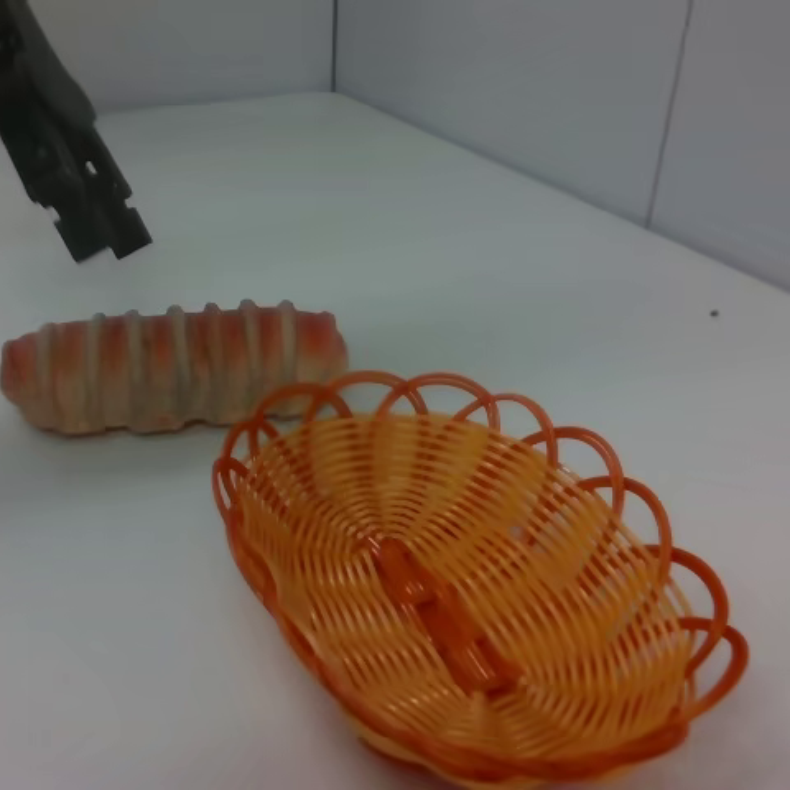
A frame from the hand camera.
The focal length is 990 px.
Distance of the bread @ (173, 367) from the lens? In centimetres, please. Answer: 40.3 cm.
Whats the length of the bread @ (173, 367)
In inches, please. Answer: 5.7 in.
